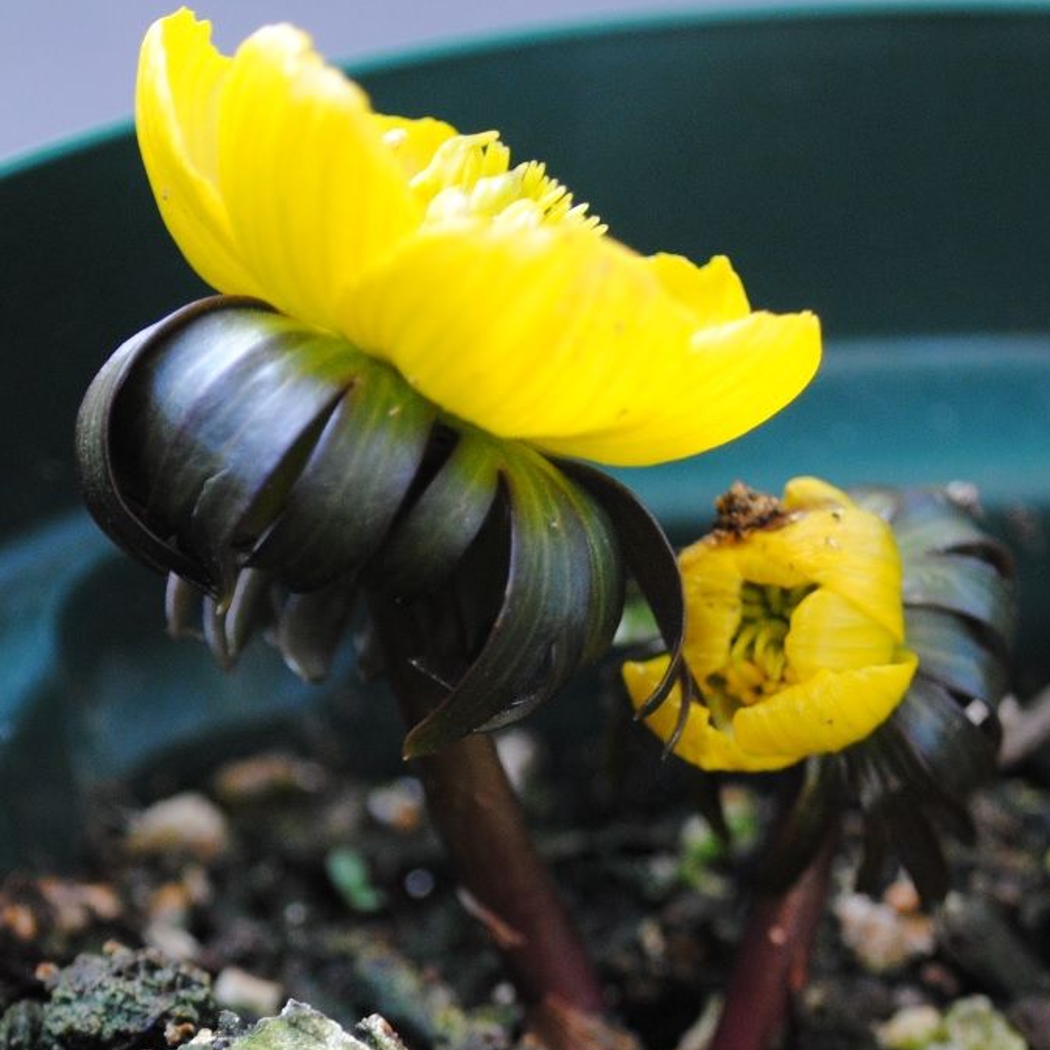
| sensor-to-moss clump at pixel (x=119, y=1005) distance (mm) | 127 |
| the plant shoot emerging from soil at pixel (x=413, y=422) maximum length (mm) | 45 |
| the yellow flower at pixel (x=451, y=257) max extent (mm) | 29 |
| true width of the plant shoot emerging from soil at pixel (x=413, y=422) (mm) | 28 |
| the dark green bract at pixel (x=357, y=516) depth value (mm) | 114 |
